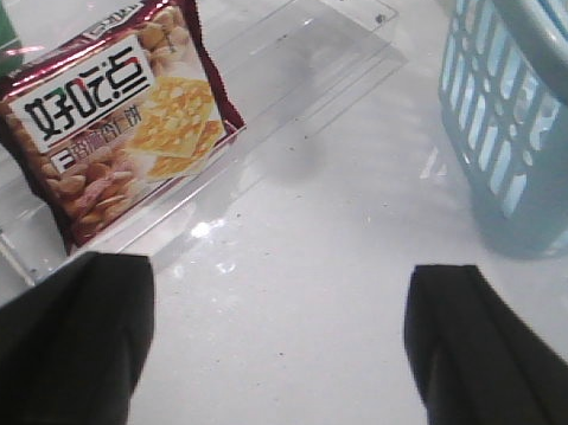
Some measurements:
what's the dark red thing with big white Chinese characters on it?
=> It's a snack packet with crackers and nuts pictured on the front.
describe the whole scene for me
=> The gripper's two dark fingers are at the bottom of the frame, over a pale tabletop. A dark red snack packet is at the upper left with a long clear plastic piece, and a blue slotted basket is partly visible at the upper right. A bit of something green shows at the left edge.
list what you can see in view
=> A snack packet, a clear plastic tray or holder, part of a blue slotted basket, a bit of something green, and two dark gripper fingers, all over a pale surface.
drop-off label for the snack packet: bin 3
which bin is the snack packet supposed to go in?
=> The snack packet goes in bin 3.
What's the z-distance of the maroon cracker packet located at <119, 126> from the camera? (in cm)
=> 35.2 centimeters.
